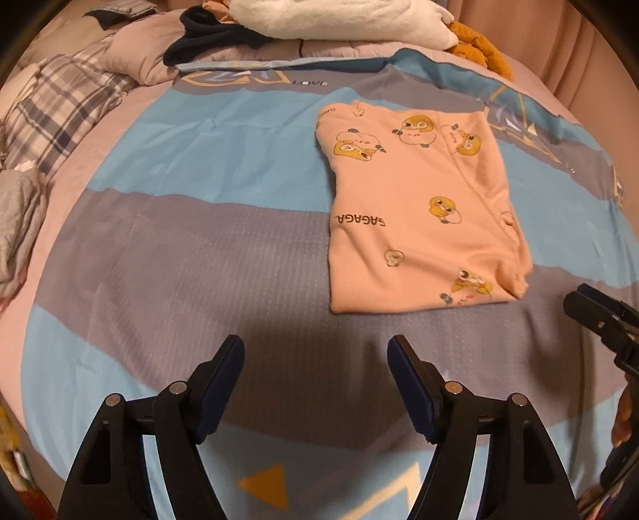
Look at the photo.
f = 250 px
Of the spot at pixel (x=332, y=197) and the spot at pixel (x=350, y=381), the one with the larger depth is the spot at pixel (x=332, y=197).
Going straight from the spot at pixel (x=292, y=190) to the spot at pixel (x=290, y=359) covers 5.4 in.
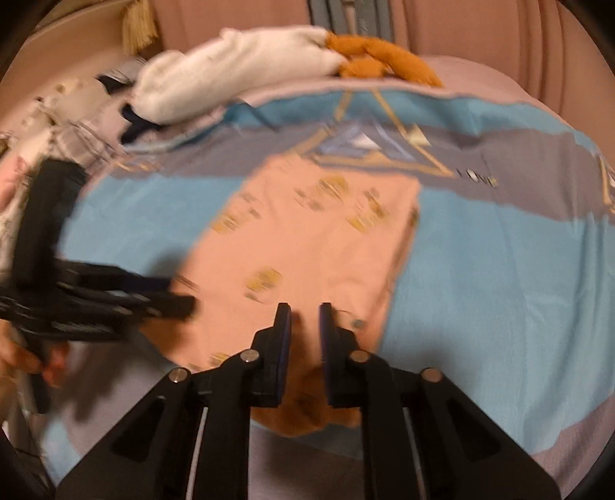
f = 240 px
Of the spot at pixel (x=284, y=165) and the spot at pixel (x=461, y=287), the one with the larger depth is the spot at pixel (x=284, y=165).
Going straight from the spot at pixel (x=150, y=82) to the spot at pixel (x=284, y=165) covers 19.5 in.
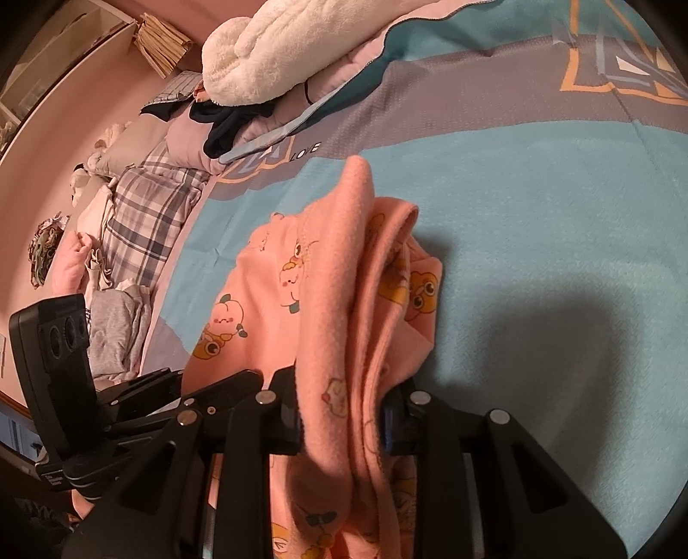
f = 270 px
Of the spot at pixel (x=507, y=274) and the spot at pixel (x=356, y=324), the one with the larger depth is the spot at pixel (x=507, y=274).
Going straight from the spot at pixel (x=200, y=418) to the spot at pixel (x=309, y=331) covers 1.8 in.
